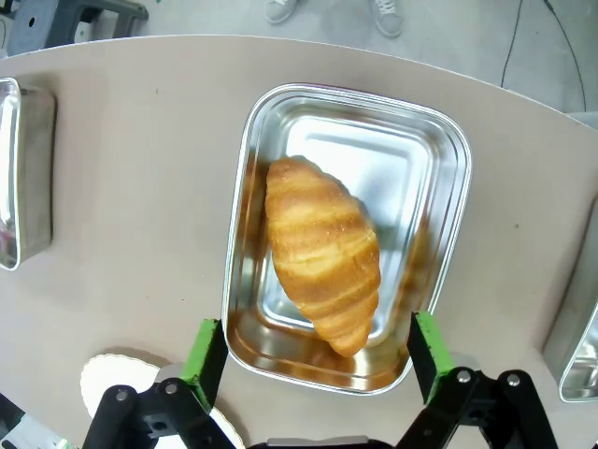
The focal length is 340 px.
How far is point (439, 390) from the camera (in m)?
0.086
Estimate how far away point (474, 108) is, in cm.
20.6
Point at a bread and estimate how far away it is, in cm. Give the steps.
Location: (322, 238)
Opposite edges: (274, 265), (377, 245)
Apparent size = sqrt((377 - 274)^2 + (265 - 245)^2) = 105 px
Real size ≈ 6.5 cm
Distance from the camera = focal length * real size / apparent size = 340 * 6.5 / 105 = 21.0 cm
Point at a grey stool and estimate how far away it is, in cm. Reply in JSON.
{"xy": [44, 23], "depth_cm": 65.0}
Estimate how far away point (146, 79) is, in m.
0.236
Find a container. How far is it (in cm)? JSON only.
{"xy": [399, 156], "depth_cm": 22.2}
